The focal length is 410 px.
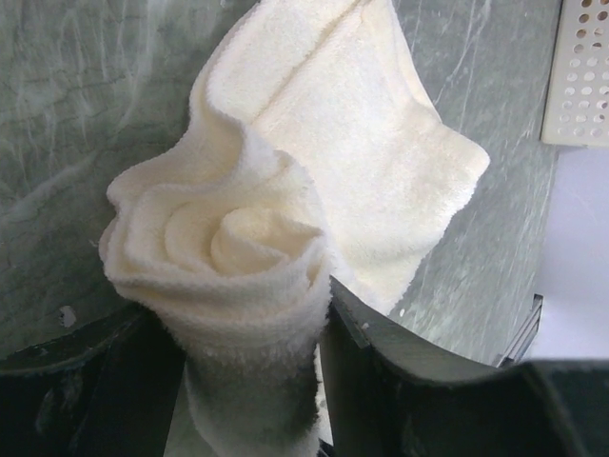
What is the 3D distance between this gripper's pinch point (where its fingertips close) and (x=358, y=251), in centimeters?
6.5

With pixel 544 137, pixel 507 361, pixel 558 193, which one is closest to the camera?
pixel 544 137

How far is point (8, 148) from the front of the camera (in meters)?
0.10

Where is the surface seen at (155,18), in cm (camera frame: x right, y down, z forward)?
(-4.6, -6.4, 12.1)

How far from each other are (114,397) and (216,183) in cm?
5.8

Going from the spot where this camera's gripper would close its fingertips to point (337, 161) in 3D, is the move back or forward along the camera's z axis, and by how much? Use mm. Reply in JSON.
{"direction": "forward", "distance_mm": 33}

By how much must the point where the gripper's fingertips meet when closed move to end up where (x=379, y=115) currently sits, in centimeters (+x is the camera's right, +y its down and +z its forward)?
(5.5, -7.1, 4.8)

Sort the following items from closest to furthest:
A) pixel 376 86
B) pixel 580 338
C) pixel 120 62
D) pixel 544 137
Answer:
pixel 120 62 → pixel 376 86 → pixel 544 137 → pixel 580 338

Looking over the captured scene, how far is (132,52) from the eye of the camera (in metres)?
0.12

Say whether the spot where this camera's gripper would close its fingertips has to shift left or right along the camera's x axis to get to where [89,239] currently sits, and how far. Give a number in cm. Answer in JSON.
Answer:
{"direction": "left", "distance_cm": 4.4}

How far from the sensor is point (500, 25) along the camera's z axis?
350 mm

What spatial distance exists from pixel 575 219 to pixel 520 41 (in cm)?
41.7

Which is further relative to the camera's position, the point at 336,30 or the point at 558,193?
the point at 558,193

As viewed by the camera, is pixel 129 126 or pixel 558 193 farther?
pixel 558 193

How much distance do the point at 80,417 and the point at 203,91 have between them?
0.334 feet

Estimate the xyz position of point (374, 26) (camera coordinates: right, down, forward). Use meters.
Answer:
(0.029, -0.086, 0.179)

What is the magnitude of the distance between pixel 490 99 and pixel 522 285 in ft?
1.19

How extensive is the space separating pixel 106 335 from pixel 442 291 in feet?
1.07

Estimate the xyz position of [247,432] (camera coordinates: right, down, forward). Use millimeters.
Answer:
(-17, 61, 120)

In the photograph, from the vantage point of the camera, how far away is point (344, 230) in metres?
0.19

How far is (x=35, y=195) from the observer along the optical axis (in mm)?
104

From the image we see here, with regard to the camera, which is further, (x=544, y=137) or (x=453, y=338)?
(x=544, y=137)

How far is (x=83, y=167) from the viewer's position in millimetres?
113

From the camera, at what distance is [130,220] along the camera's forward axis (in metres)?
0.10

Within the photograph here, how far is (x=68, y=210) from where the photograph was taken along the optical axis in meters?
0.11

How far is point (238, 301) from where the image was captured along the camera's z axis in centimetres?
9.5
